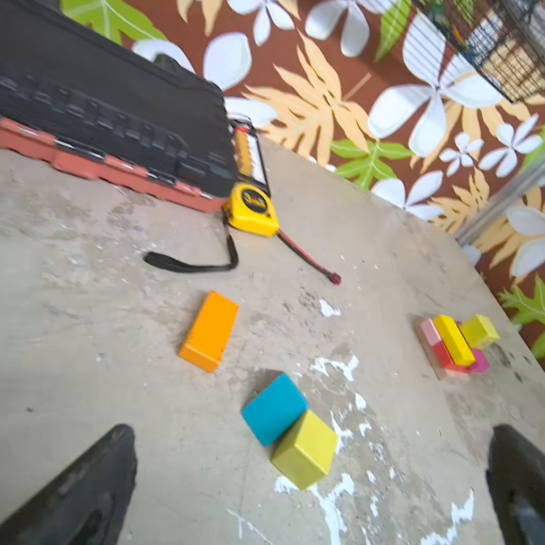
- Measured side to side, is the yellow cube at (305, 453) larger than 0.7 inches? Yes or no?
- yes
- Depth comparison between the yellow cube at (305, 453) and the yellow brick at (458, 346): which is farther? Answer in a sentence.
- It would be the yellow brick.
